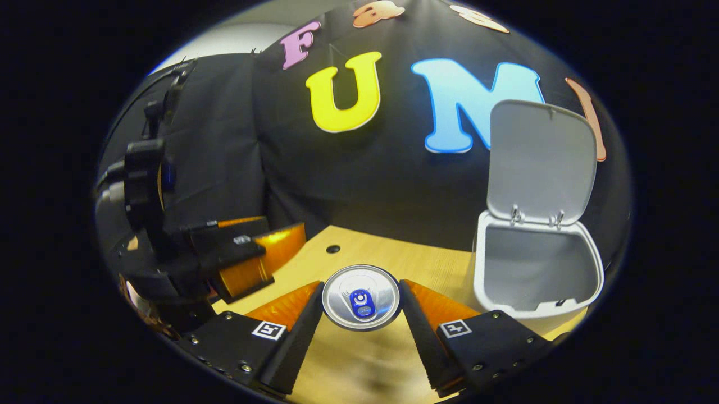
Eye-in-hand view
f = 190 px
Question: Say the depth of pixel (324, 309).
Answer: Roughly 12.1 centimeters

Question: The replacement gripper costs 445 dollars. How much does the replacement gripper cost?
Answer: The replacement gripper costs 445 dollars.

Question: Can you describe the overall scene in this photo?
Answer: A fisheye view shows a gripper at a light wooden table, with more robotic hardware on the left. Behind the table hangs a dark cloth decorated with large colorful letters. Items in front of the cloth include a metal drink can and a small grey bin with its lid raised.

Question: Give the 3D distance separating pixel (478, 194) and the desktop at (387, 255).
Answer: Roughly 37.4 centimeters

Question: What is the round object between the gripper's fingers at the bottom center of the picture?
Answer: A drink can

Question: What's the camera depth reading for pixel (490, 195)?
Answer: Roughly 22.0 centimeters

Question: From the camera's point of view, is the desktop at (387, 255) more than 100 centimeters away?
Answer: Nope

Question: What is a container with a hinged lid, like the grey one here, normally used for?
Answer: It is normally used for holding trash or small items.

